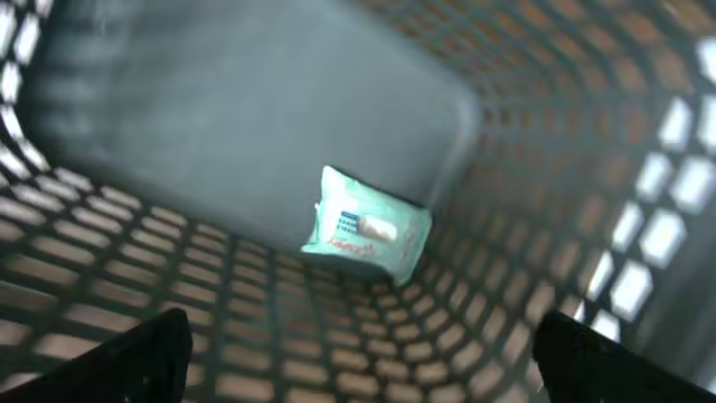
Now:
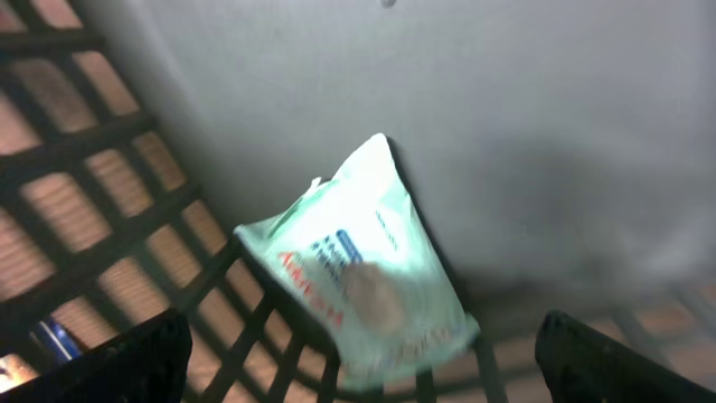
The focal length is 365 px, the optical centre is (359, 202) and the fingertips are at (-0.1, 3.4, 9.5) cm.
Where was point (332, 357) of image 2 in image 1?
[385, 279]
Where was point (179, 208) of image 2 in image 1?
[274, 269]
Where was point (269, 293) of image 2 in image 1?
[334, 272]
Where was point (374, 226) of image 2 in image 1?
[353, 200]
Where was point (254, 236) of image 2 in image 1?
[312, 246]
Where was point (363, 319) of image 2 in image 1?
[380, 240]
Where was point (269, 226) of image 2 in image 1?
[314, 237]
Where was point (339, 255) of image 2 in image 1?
[350, 222]
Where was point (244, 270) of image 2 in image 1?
[316, 268]
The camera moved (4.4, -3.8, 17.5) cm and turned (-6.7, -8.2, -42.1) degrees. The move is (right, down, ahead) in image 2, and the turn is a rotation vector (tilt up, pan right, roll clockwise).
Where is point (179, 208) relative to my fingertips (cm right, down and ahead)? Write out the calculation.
Same point in image 1: (274, 269)
Lens distortion: small
Without the rotation = (274, 269) rotated by (6.7, 8.2, 42.1) degrees = (316, 174)
Shift in x = 316 - 179 = 137 px
Pixels from centre = 316 - 359 = -43 px
Depth = (focal length · move right - pixels from centre · move ahead) / shift = (365 · 4.4 - (-43) · 17.5) / 137 = (1606 - (-752.5)) / 137 = 2358.5 / 137 = 17.2 cm
Right of the camera = (x - centre x) · depth / focal length = (179 - 359) · 17.2 / 365 = -8.5 cm
Down from the camera = (y - centre y) · depth / focal length = (208 - 202) · 17.2 / 365 = 0.3 cm
From the fingertips = (right, down, depth) - fingertips = (-8.5, 0.3, 17.2) - (-0.1, 3.4, 9.5) = (-8.4, -3.1, 7.7) cm
Between the fingers? no
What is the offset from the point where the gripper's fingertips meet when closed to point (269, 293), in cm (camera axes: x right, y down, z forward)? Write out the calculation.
Same point in image 1: (334, 272)
Lens distortion: small
Without the rotation = (334, 272) rotated by (6.7, 8.2, 42.1) degrees = (357, 216)
Shift in x = 357 - 269 = 88 px
Pixels from centre = 357 - 359 = -2 px
Depth = (focal length · move right - pixels from centre · move ahead) / shift = (365 · 4.4 - (-2) · 17.5) / 88 = (1606 - (-35)) / 88 = 1641 / 88 = 18.6 cm
Right of the camera = (x - centre x) · depth / focal length = (269 - 359) · 18.6 / 365 = -4.6 cm
Down from the camera = (y - centre y) · depth / focal length = (293 - 202) · 18.6 / 365 = 4.6 cm
From the fingertips = (right, down, depth) - fingertips = (-4.6, 4.6, 18.6) - (-0.1, 3.4, 9.5) = (-4.5, 1.2, 9.1) cm
Between the fingers? no
